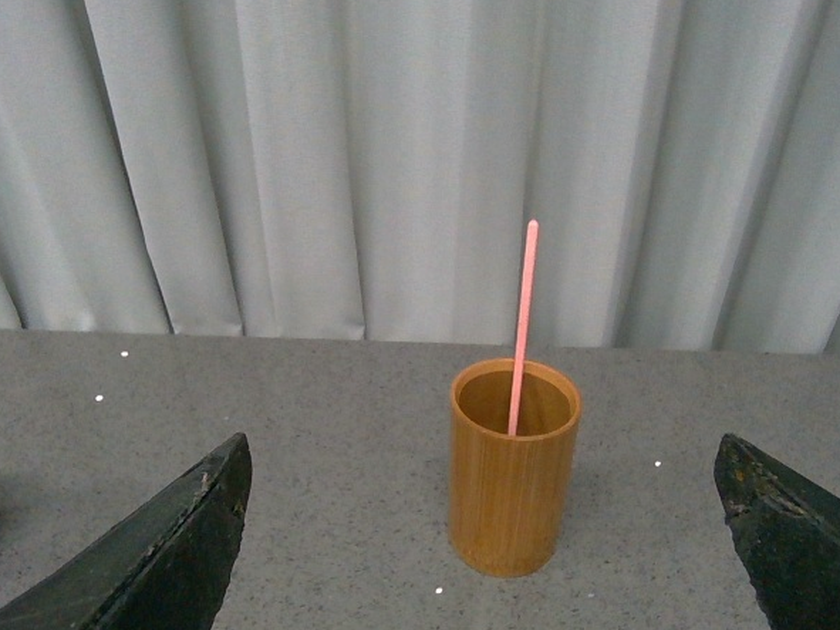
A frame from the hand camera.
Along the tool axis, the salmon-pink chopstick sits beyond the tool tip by 11.2 inches.
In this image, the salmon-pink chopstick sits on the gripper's right.
